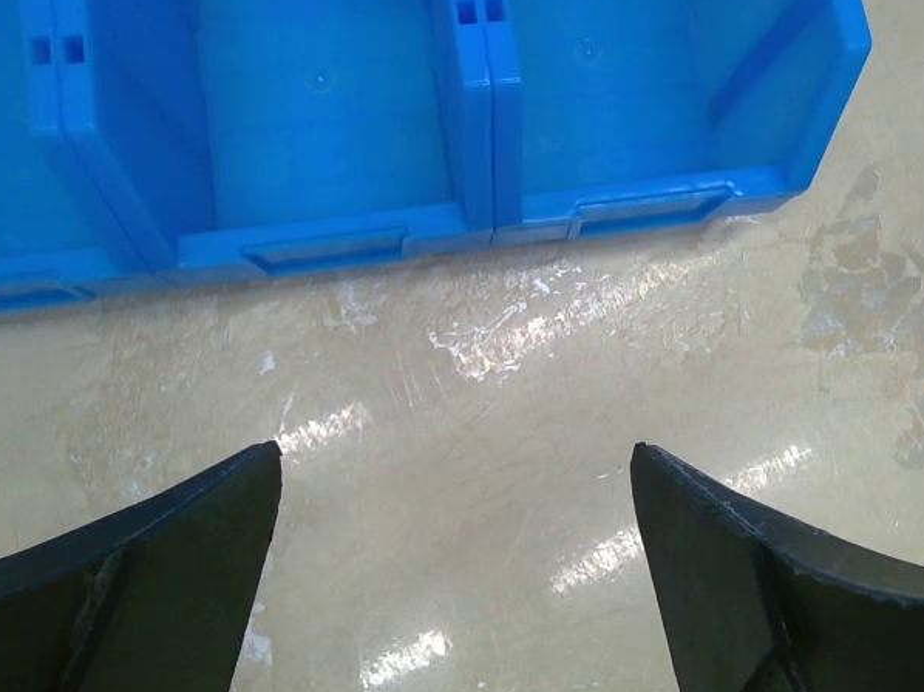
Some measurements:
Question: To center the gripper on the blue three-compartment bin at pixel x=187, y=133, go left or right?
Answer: Left.

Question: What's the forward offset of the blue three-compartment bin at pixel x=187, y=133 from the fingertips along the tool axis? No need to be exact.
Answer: 19 centimeters.

